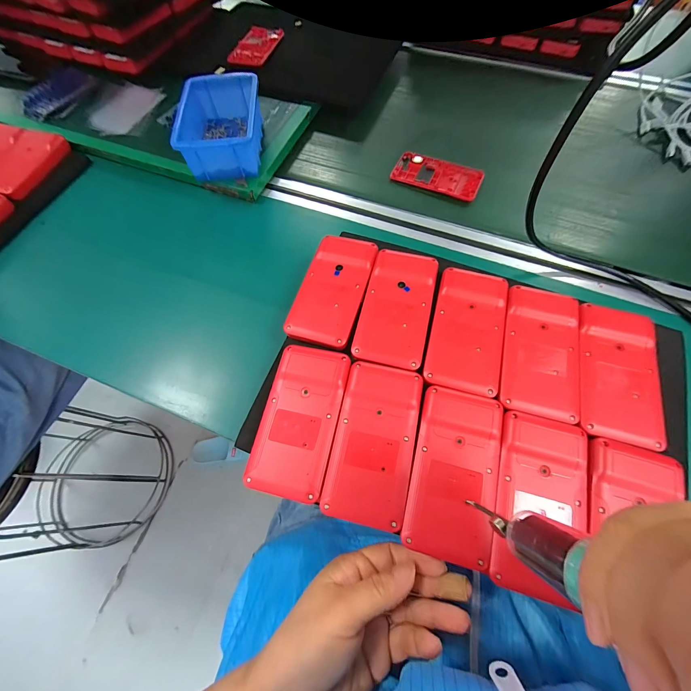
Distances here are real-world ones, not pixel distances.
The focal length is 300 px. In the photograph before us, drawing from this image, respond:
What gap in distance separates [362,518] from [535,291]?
0.811 ft

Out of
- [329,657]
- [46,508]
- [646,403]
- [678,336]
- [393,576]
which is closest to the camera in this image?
[329,657]

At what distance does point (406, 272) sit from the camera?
294mm

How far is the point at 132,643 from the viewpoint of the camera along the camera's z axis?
83.4 centimetres

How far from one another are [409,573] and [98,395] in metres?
1.047

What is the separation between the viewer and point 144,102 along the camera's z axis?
471 mm

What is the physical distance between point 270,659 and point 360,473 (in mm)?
119

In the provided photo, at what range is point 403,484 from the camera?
0.225 meters

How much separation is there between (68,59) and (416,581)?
2.987 feet

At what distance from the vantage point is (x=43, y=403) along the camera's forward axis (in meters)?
0.536

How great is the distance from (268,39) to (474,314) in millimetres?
629

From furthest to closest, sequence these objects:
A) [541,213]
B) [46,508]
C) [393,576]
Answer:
[46,508] → [541,213] → [393,576]

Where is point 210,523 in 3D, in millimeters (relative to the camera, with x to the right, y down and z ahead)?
(-440, 578, 982)

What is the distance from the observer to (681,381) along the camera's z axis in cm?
26.7

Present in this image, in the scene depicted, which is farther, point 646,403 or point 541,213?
point 541,213

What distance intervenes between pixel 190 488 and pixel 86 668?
0.462 m

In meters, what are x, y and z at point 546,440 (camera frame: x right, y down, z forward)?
(0.153, 0.072, 0.230)

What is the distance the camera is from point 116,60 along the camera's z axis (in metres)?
0.490

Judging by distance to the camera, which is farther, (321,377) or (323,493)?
(321,377)

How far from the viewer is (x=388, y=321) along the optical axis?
276mm

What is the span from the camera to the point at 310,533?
0.337 meters

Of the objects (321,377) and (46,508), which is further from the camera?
(46,508)

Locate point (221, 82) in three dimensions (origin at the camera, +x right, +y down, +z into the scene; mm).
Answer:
(-173, -365, 419)
